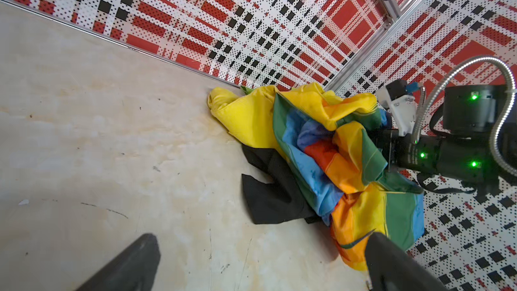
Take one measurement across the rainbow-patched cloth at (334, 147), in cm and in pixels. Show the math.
Physical size ~ 18.1 cm
Opposite edges: (297, 181), (378, 108)
Apparent size = sqrt((378 - 297)**2 + (181 - 108)**2) = 109 px
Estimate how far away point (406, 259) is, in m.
0.074
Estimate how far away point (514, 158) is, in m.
0.267
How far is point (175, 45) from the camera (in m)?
0.553
